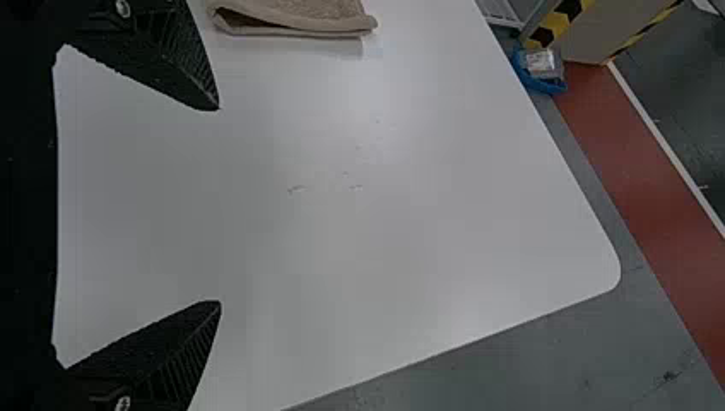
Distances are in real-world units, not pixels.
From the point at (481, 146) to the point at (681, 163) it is 277 cm.
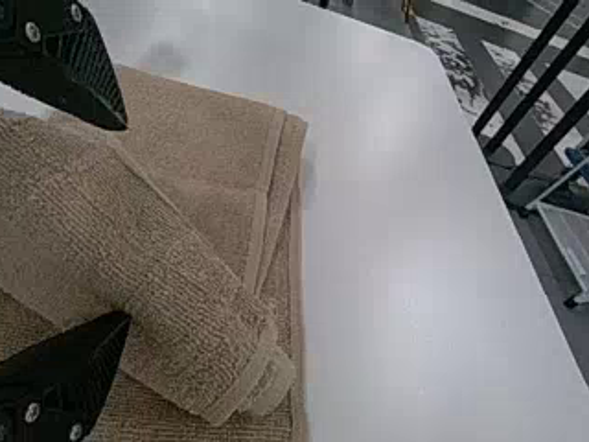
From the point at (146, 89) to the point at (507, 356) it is 34 cm.
